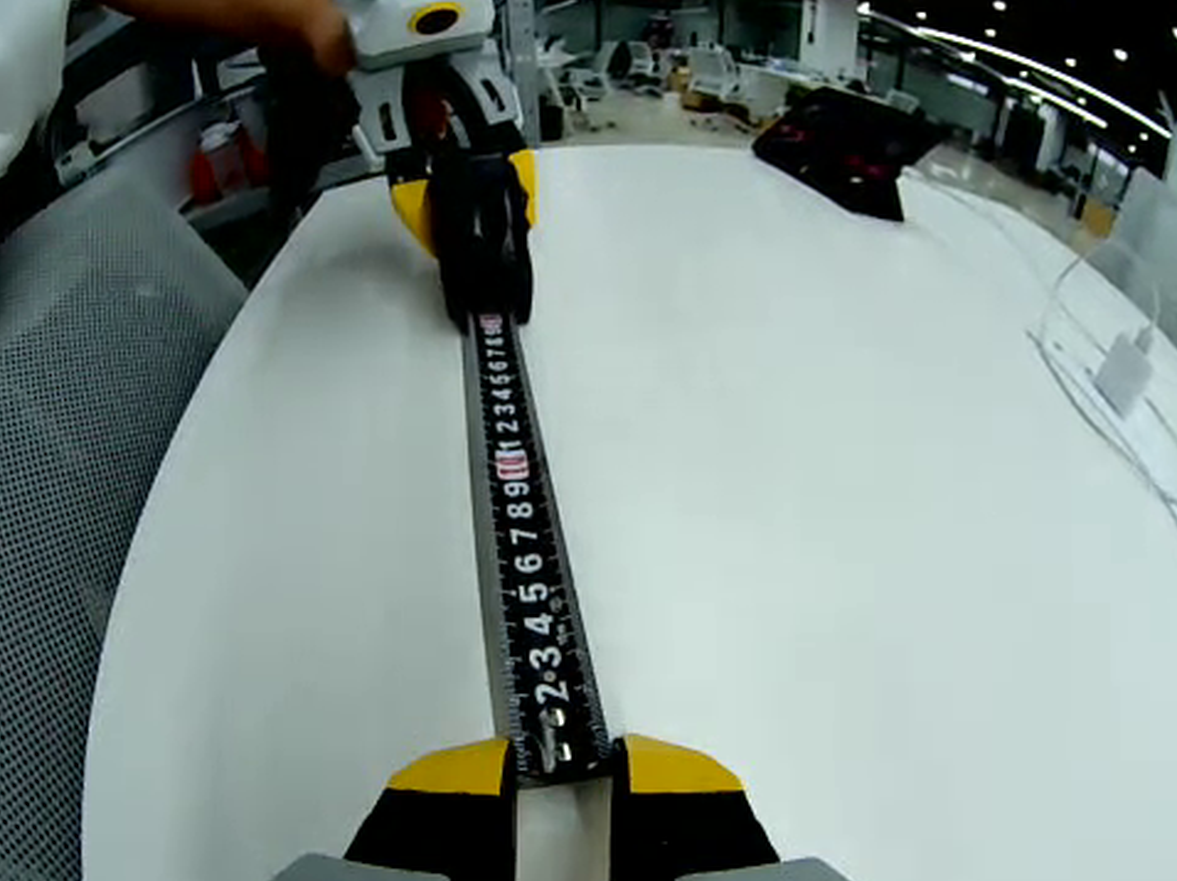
**Can the hand, opened 40 mm, get around the numbered blade?**
yep

**I'd like the distance from the camera to the numbered blade. Answer in a sentence.**
The range from the camera to the numbered blade is 124 mm.

